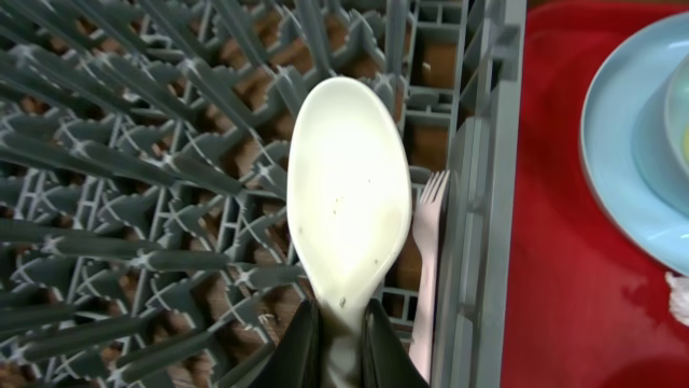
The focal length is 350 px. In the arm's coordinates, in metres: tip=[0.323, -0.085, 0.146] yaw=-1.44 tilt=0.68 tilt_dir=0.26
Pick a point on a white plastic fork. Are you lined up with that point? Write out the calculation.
White plastic fork: at (426, 213)
Where the gripper would land if lowered straight down: (341, 318)
Error right in the picture ≈ 0.039 m
Error up in the picture ≈ 0.048 m
Picture right, in the arm's axes = (cos(yaw), sin(yaw)) = (cos(-1.44), sin(-1.44)) = (0.130, -0.991)
Picture up, in the arm's axes = (-sin(yaw), cos(yaw)) = (0.991, 0.130)
Move = error right × picture right + error up × picture up = 0.039 × (0.130, -0.991) + 0.048 × (0.991, 0.130) = (0.053, -0.032) m
New position = tip + move = (0.323, -0.085) + (0.053, -0.032) = (0.376, -0.117) m
Length of the move = √(0.053² + (-0.032)²) = 0.062 m
Lined up (within 0.02 m)? 0.062 ≥ 0.02, so no
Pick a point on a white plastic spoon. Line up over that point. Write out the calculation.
White plastic spoon: at (340, 267)
Where the gripper would land if lowered straight down: (341, 318)
Error right in the picture ≈ 0.000 m
Error up in the picture ≈ 0.013 m
Picture right, in the arm's axes = (cos(yaw), sin(yaw)) = (cos(-1.44), sin(-1.44)) = (0.130, -0.991)
Picture up, in the arm's axes = (-sin(yaw), cos(yaw)) = (0.991, 0.130)
Move = error right × picture right + error up × picture up = 0.000 × (0.130, -0.991) + 0.013 × (0.991, 0.130) = (0.013, 0.002) m
New position = tip + move = (0.323, -0.085) + (0.013, 0.002) = (0.336, -0.083) m
Length of the move = √(0.013² + 0.002²) = 0.013 m
Lined up to begin with (within 0.02 m)? 0.013 < 0.02, so yes
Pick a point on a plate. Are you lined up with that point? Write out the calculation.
Plate: at (640, 65)
Where the gripper would land if lowered straight down: (341, 318)
Error right in the picture ≈ 0.192 m
Error up in the picture ≈ 0.155 m
Picture right, in the arm's axes = (cos(yaw), sin(yaw)) = (cos(-1.44), sin(-1.44)) = (0.130, -0.991)
Picture up, in the arm's axes = (-sin(yaw), cos(yaw)) = (0.991, 0.130)
Move = error right × picture right + error up × picture up = 0.192 × (0.130, -0.991) + 0.155 × (0.991, 0.130) = (0.179, -0.170) m
New position = tip + move = (0.323, -0.085) + (0.179, -0.170) = (0.502, -0.255) m
Length of the move = √(0.179² + (-0.170)²) = 0.247 m
Lined up (within 0.02 m)? 0.247 ≥ 0.02, so no
